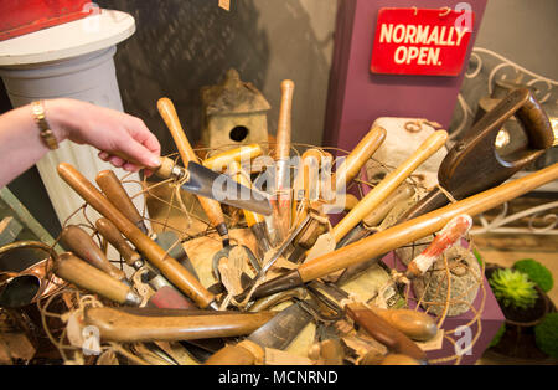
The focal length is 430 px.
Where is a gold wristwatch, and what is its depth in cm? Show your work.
Location: (44, 126)
Opposite edges: (34, 102), (53, 149)
Span in the image = √((53 − 34)² + (149 − 102)²) = 51 px
Actual span ≈ 6.3 cm
Distance from the camera = focal length × actual span / span in the image = 430 × 6.3 / 51 = 53.1 cm
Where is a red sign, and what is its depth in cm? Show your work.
Location: (420, 41)
Opposite edges: (372, 47), (470, 35)
Span in the image = √((470 − 372)² + (47 − 35)²) = 99 px
Actual span ≈ 23.8 cm
Distance from the camera = focal length × actual span / span in the image = 430 × 23.8 / 99 = 103.4 cm
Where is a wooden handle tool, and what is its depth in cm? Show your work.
Location: (171, 324)
Opposite edges: (87, 322), (273, 314)
Span in the image = √((273 − 87)² + (322 − 314)²) = 186 px
Actual span ≈ 21.2 cm
Distance from the camera = focal length × actual span / span in the image = 430 × 21.2 / 186 = 49.0 cm
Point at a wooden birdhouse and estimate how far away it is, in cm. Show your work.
Location: (233, 114)
Opposite edges: (227, 72), (237, 147)
Span in the image = √((237 − 227)² + (147 − 72)²) = 76 px
Actual span ≈ 20.3 cm
Distance from the camera = focal length × actual span / span in the image = 430 × 20.3 / 76 = 114.9 cm
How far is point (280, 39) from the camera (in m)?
1.33
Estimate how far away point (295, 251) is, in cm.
64.8
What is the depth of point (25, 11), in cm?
77.6
